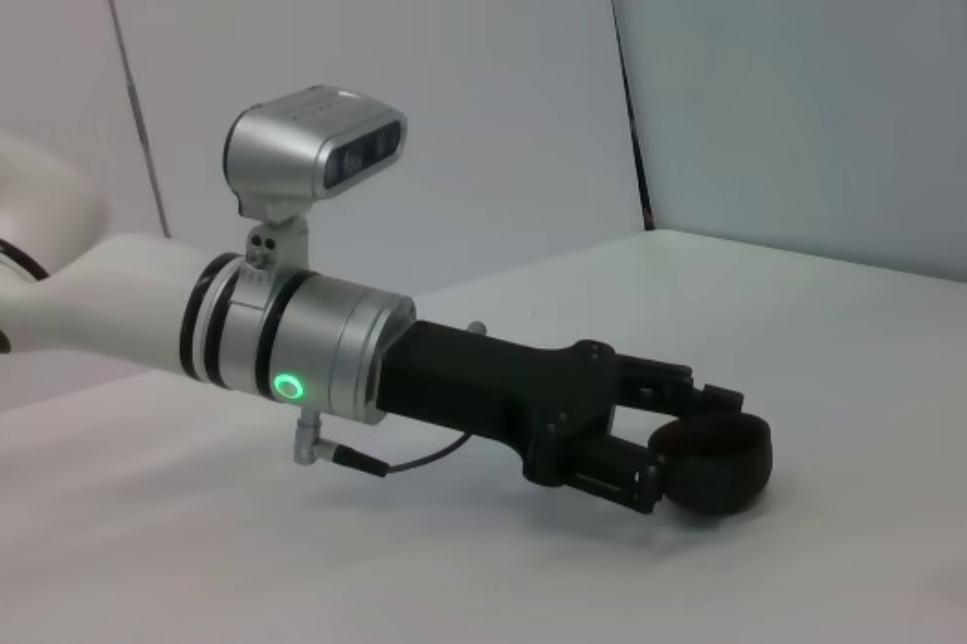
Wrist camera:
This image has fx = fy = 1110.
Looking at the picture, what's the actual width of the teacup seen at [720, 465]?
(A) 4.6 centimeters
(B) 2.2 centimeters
(A) 4.6 centimeters

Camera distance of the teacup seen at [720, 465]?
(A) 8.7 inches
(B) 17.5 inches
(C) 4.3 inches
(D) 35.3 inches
(B) 17.5 inches

